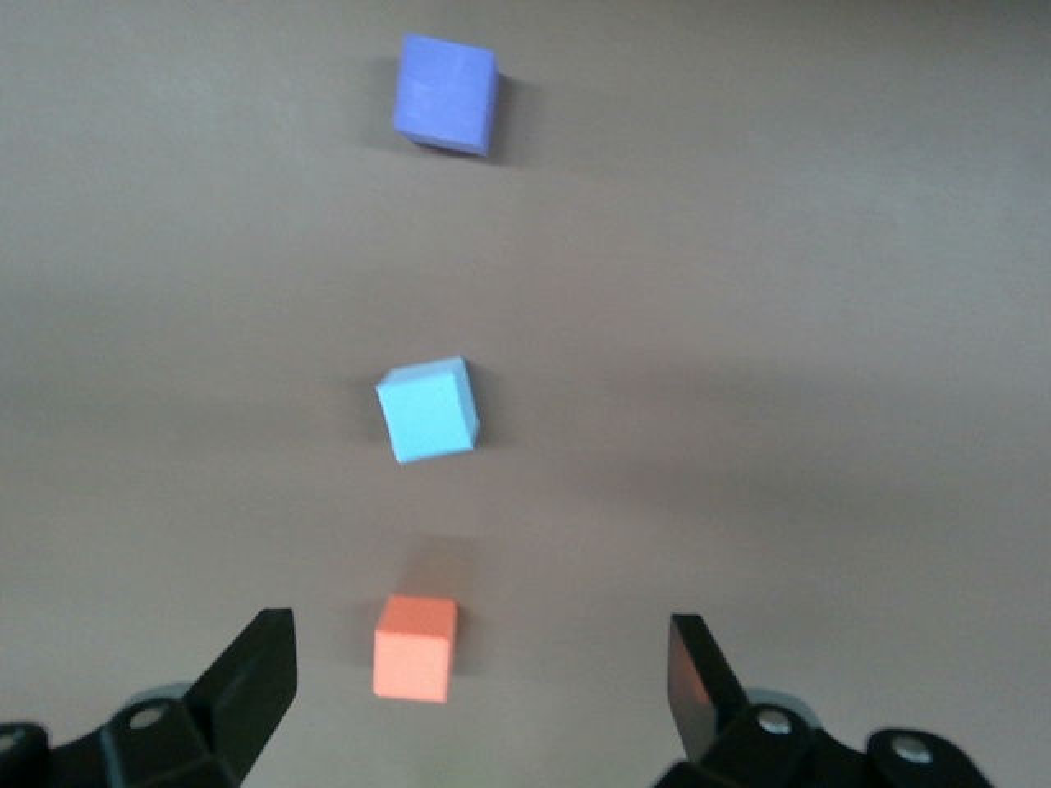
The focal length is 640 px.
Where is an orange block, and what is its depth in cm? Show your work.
Pixel: (417, 624)
Edges: (408, 698), (418, 598)
Apparent span = sqrt((418 - 408)^2 + (698 - 598)^2) = 100 px
Real span ≈ 8.3 cm
Depth = focal length * real span / apparent span = 640 * 8.3 / 100 = 53.1 cm
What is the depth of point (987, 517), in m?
0.57
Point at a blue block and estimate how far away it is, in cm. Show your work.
Pixel: (447, 81)
Edges: (438, 145), (454, 43)
Apparent span = sqrt((454 - 438)^2 + (145 - 43)^2) = 103 px
Real span ≈ 6.5 cm
Depth = focal length * real span / apparent span = 640 * 6.5 / 103 = 40.4 cm
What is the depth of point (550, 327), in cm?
51.9
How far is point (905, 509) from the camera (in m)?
0.56
